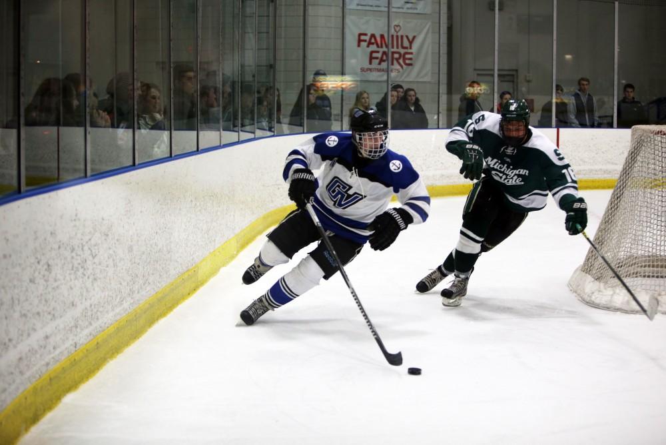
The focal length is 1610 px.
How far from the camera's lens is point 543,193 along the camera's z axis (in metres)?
8.59

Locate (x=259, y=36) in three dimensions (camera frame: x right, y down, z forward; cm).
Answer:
(-67, -169, 1465)

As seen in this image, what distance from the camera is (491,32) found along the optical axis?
68.6 ft

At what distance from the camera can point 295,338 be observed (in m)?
7.24

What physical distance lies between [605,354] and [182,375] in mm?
1871

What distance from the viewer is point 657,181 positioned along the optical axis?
921 cm

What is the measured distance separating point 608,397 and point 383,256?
5854 millimetres

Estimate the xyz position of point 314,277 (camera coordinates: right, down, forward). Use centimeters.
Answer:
(-8, 25, 736)

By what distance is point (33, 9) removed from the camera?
16.9ft

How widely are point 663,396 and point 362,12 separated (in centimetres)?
1369

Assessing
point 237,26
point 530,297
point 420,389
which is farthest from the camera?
point 237,26

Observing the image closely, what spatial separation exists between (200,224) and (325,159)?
73.4 inches

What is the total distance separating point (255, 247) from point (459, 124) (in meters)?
3.58

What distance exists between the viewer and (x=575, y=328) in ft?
25.4

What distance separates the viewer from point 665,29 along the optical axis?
2246cm

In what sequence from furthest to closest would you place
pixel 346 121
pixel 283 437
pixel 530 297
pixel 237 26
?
pixel 346 121 → pixel 237 26 → pixel 530 297 → pixel 283 437

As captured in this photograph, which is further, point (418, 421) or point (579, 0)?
point (579, 0)

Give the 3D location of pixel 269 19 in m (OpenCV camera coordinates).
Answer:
(-0.61, -1.95, 15.52)

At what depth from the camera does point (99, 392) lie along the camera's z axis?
18.4 ft

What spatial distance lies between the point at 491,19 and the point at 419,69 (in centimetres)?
156

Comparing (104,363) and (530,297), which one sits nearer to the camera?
(104,363)

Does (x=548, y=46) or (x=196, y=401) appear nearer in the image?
(x=196, y=401)

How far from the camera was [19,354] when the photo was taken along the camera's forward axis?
15.6ft
